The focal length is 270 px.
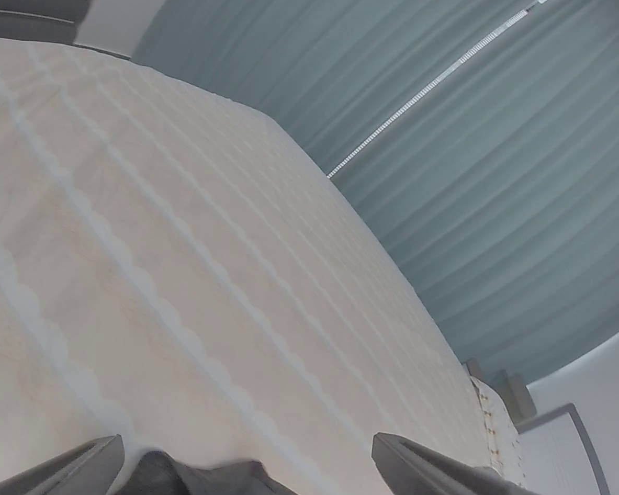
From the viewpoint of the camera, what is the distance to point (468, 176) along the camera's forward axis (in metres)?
1.270

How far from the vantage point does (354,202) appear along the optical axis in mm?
1445

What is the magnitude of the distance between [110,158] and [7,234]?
0.465 feet

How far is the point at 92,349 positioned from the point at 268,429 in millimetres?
136

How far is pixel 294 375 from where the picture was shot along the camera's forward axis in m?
0.228

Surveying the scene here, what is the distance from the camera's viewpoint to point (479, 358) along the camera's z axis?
142.7 cm

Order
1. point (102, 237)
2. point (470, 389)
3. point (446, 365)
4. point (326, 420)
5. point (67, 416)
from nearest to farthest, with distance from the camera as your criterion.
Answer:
point (67, 416) → point (102, 237) → point (326, 420) → point (446, 365) → point (470, 389)

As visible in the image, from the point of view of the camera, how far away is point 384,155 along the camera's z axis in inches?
53.29

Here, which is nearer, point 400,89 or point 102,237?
point 102,237

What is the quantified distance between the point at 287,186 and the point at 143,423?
1.754ft

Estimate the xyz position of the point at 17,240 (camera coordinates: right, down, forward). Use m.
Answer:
(-0.172, -0.015, 0.106)

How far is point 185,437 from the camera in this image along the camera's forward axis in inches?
4.70

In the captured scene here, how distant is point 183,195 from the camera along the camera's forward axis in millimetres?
273

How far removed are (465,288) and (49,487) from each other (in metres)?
1.621

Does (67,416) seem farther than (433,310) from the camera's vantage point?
No

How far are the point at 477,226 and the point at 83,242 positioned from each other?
152.3 cm

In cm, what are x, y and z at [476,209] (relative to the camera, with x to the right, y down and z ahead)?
(82.0, -20.9, 128.8)

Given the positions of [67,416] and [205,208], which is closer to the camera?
[67,416]

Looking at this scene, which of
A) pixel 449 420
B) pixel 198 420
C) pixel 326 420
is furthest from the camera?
pixel 449 420

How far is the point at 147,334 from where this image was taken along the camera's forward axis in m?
0.144

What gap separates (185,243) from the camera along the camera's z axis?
0.227m

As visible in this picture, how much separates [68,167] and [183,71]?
1.785 m

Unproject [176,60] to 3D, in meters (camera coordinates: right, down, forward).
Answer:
(-0.770, -1.259, 1.488)
